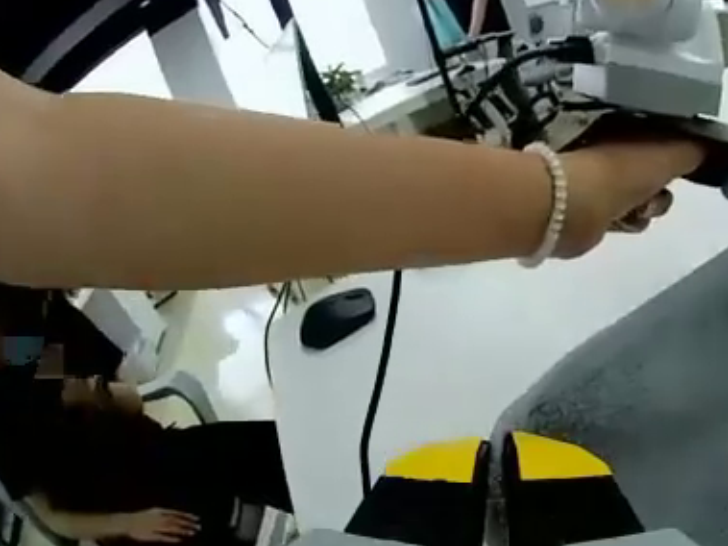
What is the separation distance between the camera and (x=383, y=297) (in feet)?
1.592

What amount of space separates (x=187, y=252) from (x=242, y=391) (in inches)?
79.45

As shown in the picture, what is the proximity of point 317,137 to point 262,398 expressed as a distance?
1.878 m

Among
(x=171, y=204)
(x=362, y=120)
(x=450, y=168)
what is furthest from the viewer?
(x=362, y=120)

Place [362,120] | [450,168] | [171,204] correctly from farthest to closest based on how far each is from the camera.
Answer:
[362,120] > [450,168] > [171,204]

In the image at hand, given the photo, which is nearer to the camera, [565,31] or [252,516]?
[252,516]

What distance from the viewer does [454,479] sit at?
8.5 centimetres

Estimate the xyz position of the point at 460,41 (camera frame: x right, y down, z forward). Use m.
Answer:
(0.368, -1.027, 1.557)

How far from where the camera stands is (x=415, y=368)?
363 mm

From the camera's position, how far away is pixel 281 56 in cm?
63.7

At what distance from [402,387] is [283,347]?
0.683 ft

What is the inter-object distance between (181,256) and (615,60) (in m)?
0.197

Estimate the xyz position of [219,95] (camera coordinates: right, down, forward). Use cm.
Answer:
(-189.3, -206.8, 444.0)

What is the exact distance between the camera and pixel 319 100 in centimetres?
75.3

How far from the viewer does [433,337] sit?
0.384 metres

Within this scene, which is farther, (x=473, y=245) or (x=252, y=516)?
(x=252, y=516)

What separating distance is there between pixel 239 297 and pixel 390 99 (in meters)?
1.769

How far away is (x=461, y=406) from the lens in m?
0.299

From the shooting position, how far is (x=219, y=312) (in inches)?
115.89

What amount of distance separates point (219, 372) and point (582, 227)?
2.361 m

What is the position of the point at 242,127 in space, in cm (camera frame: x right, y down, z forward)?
(-4.4, -4.8, 13.0)

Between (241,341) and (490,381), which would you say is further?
(241,341)

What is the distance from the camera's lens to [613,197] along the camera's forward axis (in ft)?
0.505
